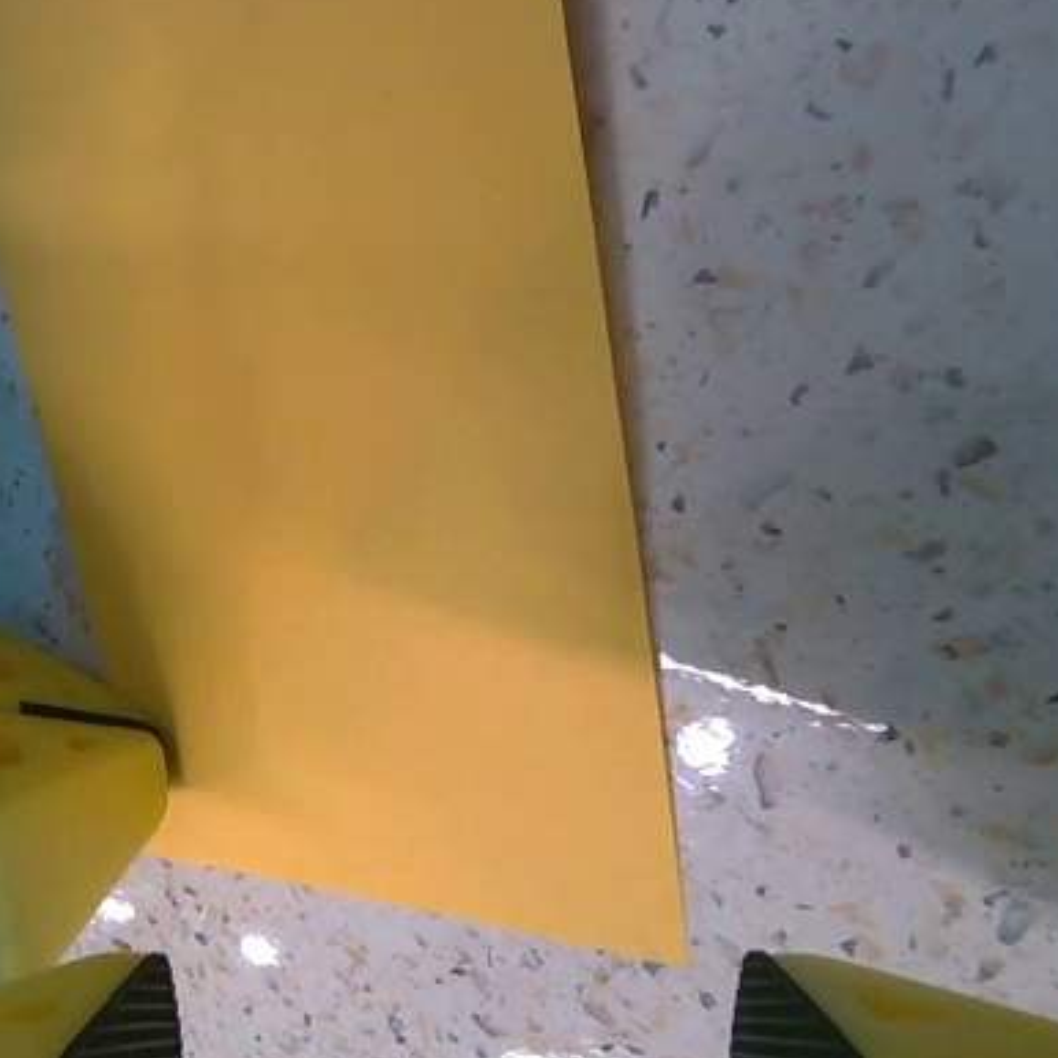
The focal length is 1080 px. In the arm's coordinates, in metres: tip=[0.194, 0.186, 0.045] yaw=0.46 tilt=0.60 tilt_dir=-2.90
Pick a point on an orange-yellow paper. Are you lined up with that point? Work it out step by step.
Orange-yellow paper: at (280, 176)
Going straight down, the gripper lands at: (643, 809)
Offset right in the picture ≈ -0.048 m
Offset up in the picture ≈ 0.070 m
Picture right, in the arm's axes = (cos(yaw), sin(yaw)) = (cos(0.46), sin(0.46)) = (0.896, 0.444)
Picture up, in the arm's axes = (-sin(yaw), cos(yaw)) = (-0.444, 0.896)
Move = offset right · picture right + offset up · picture up = -0.048 · (0.896, 0.444) + 0.070 · (-0.444, 0.896) = (-0.074, 0.041) m
Goal = tip + move = (0.194, 0.186) + (-0.074, 0.041) = (0.120, 0.227) m
Length of the move = √((-0.074)² + 0.041²) = 0.085 m
Lined up (within 0.02 m)? 0.085 ≥ 0.02, so no
